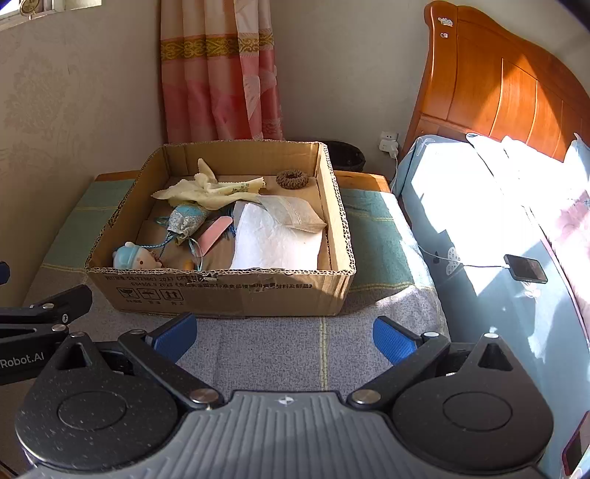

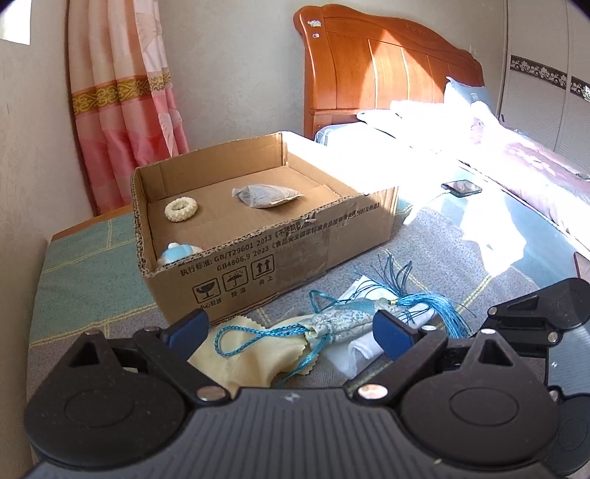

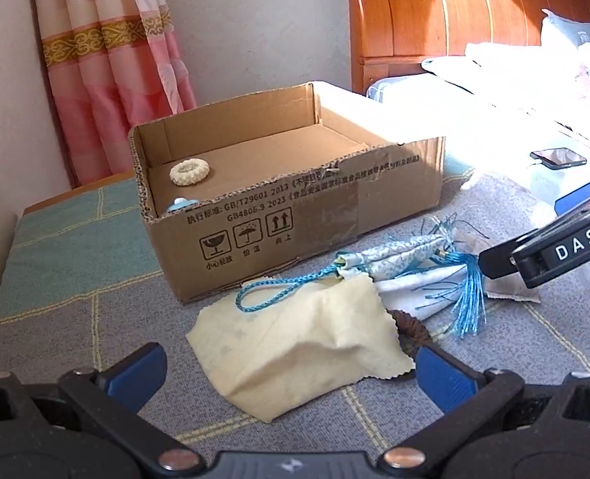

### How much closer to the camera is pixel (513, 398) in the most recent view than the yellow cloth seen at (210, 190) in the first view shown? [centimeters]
26.7 cm

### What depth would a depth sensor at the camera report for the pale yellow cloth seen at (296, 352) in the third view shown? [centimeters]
20.0 cm

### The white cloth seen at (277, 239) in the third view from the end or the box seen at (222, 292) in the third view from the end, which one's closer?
the box

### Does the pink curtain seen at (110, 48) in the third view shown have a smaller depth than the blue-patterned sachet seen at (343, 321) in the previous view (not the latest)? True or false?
false

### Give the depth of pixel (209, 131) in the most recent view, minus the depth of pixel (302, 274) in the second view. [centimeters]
20.8 cm

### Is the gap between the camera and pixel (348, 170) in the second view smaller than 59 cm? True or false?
true

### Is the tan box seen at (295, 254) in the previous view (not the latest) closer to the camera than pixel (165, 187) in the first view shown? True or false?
true

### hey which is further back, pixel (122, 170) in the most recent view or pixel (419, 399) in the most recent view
pixel (122, 170) in the most recent view

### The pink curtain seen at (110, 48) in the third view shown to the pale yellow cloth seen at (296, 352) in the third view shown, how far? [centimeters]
76.9 cm

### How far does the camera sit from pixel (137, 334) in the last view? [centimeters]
25.1 cm

